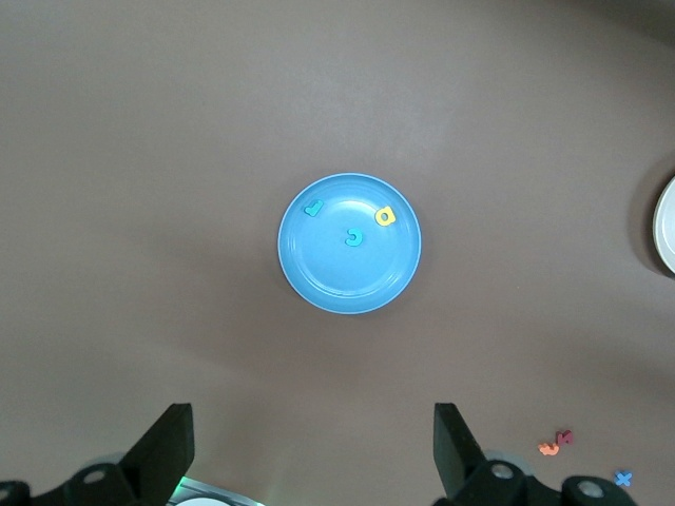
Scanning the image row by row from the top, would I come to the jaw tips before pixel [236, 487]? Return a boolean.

true

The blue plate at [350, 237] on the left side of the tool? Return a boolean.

false

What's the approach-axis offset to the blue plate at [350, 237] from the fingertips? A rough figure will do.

about 42cm

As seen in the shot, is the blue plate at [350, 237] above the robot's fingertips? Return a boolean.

true

